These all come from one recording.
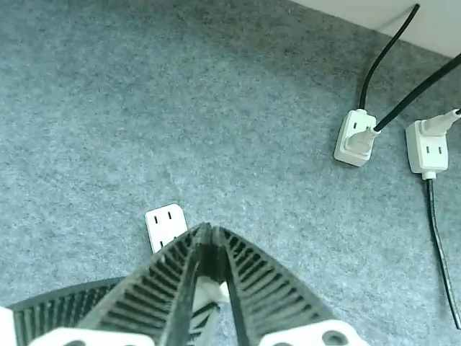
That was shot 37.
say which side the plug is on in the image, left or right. right
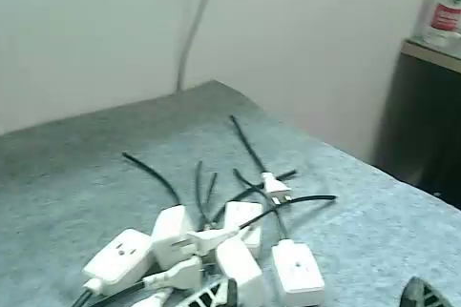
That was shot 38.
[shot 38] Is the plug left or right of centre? left
